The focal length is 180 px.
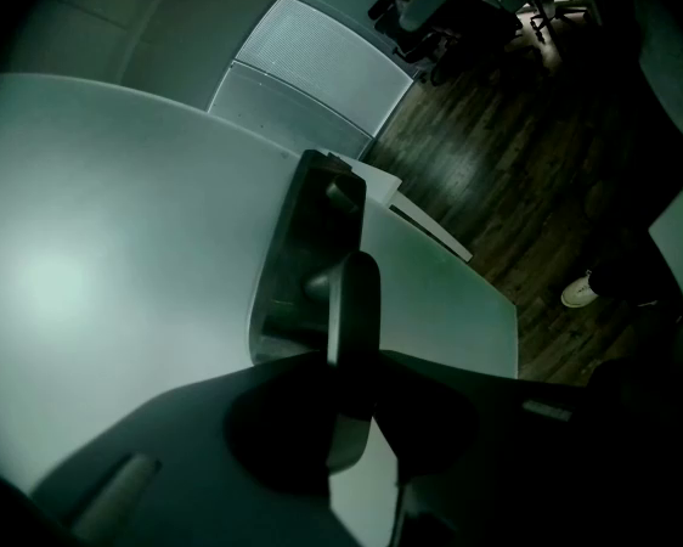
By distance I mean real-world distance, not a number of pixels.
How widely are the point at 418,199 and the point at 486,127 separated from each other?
2.647 feet

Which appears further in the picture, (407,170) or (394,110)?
(394,110)

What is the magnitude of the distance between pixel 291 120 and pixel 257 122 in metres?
0.449

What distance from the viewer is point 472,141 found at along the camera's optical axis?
39.07 inches

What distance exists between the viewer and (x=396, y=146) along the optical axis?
5.970 feet

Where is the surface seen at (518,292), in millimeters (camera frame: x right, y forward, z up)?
(852, 669, -104)

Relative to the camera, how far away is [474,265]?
900 millimetres

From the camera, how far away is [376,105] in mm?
1979

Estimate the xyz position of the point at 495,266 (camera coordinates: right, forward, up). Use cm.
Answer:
(81.8, 79.6, 2.6)

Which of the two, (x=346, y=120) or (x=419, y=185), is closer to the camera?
(x=419, y=185)

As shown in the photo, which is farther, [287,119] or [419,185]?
[287,119]

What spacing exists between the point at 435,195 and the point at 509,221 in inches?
24.36

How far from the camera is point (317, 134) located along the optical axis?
6.918 ft

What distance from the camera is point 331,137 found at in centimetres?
217.8

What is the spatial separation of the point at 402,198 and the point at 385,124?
249.9cm

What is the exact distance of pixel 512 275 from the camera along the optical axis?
70.9 cm

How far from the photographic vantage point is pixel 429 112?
4.698 feet

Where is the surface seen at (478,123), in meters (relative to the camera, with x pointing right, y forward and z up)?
(1.066, 0.948, 1.169)

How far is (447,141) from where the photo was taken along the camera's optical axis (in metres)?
1.198

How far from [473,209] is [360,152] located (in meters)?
2.086

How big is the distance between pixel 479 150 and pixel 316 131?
205.3 cm
